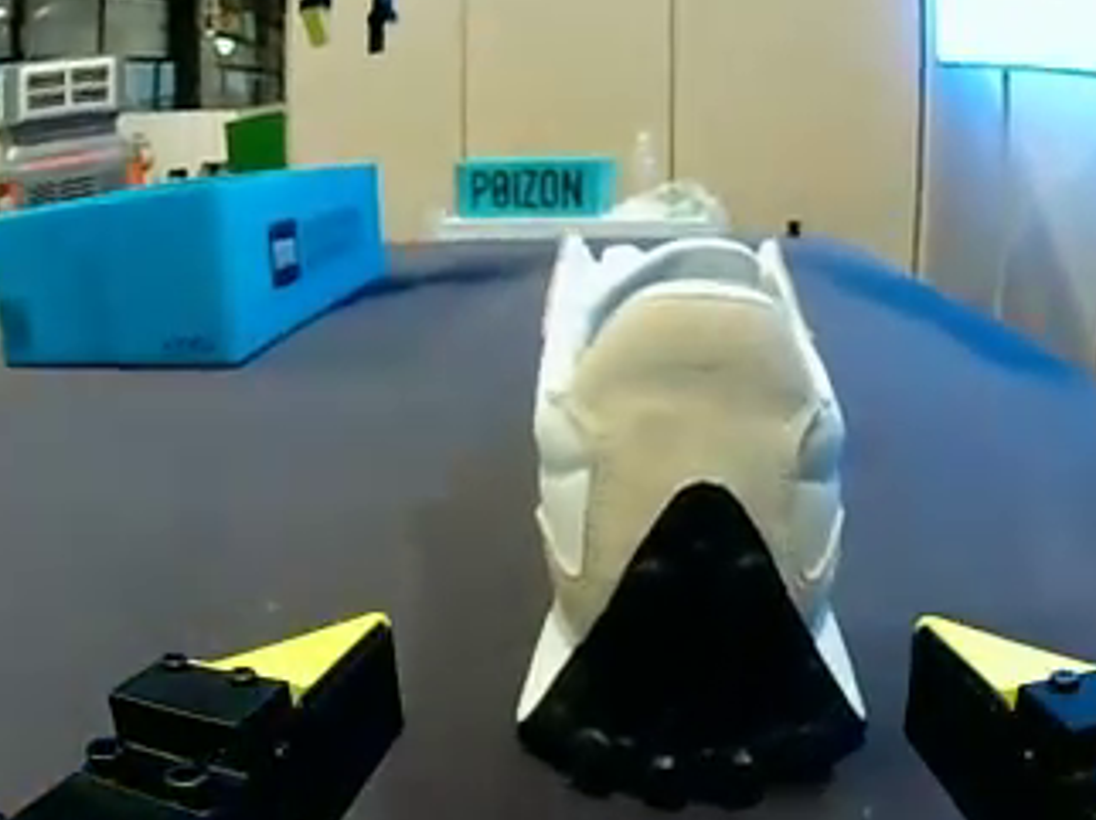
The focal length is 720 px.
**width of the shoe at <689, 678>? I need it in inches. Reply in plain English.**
A gripper closing on the shoe at <689, 678> needs an opening of about 2.8 inches.

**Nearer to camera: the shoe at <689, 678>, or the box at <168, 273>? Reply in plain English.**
Of the shoe at <689, 678> and the box at <168, 273>, the lower depth value goes to the shoe.

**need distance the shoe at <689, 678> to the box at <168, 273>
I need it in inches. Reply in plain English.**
The shoe at <689, 678> and the box at <168, 273> are 20.1 inches apart.

